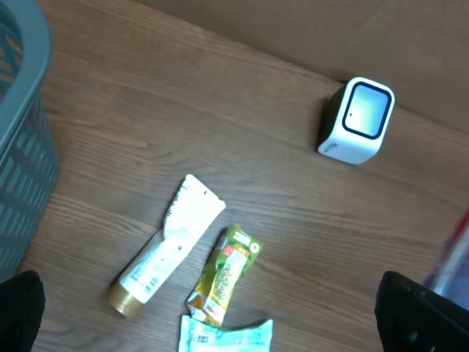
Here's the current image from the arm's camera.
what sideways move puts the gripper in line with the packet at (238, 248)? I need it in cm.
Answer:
Looks like 4.8 cm right.
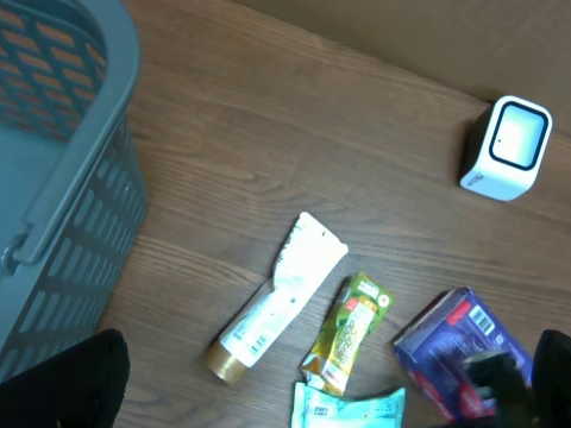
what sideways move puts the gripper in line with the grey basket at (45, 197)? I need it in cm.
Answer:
Looks like 14.3 cm left.
